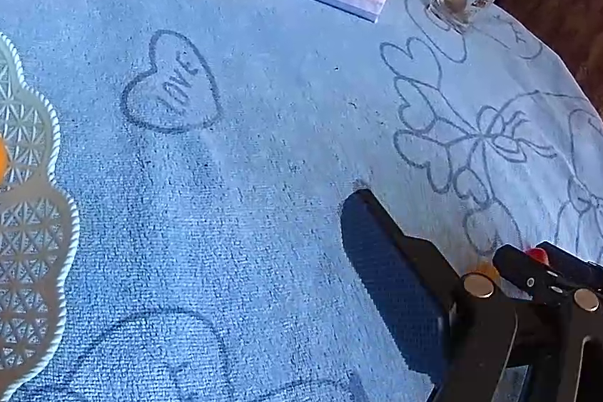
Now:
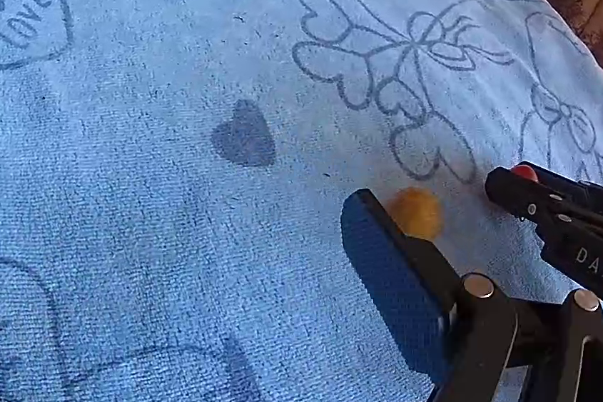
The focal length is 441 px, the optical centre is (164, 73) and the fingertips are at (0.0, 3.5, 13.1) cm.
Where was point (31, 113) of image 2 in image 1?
[196, 179]
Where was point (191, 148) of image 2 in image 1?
[324, 219]
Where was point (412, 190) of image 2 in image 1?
[478, 264]
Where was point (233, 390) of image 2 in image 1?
out of view
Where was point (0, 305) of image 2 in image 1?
[181, 349]
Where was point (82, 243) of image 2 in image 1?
[246, 296]
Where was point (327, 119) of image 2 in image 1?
[419, 200]
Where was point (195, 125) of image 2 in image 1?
[325, 199]
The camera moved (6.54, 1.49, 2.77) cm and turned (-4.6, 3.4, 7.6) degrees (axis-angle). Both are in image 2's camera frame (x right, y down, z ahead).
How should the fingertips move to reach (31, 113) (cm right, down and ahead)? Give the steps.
Match in image 1: (196, 179)
Lens distortion: small
Corrected for the turn = (196, 179) rotated by (4.6, -3.4, -7.6) degrees = (181, 139)
Disparity in x = 181 - 31 = 150 px
Pixels from centre = 181 - 164 = 17 px
Depth = (focal length * move right - pixels from centre * move ahead) / disparity = (441 * 6.54 - 17 * 2.77) / 150 = (2884.14 - 47.09) / 150 = 2837.05 / 150 = 18.9 cm
Right of the camera ≈ -5.9 cm
Down from the camera ≈ 1.8 cm
From the fingertips = (right, down, depth) - fingertips = (-5.9, 1.8, 18.9) - (0.0, 3.5, 13.1) = (-5.9, -1.7, 5.8) cm
Between the fingers? no
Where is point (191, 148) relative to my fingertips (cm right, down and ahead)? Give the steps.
Match in image 1: (324, 219)
Lens distortion: too large to triangulate
Depth ≈ 18.5 cm
Right of the camera = (x - centre x) * depth / focal length = (191 - 164) * 18.5 / 441 = 1.1 cm
Down from the camera = (y - centre y) * depth / focal length = (148 - 73) * 18.5 / 441 = 3.1 cm
From the fingertips = (right, down, depth) - fingertips = (1.1, 3.1, 18.5) - (0.0, 3.5, 13.1) = (1.1, -0.4, 5.4) cm
Between the fingers? no
